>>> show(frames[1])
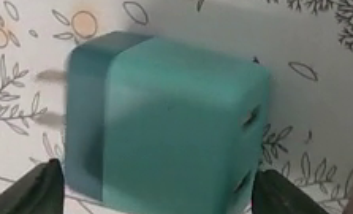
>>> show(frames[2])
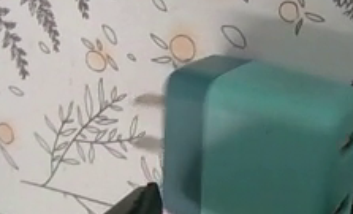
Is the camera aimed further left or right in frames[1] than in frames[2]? Right
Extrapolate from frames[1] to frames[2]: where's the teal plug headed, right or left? Right
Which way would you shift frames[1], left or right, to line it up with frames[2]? Right
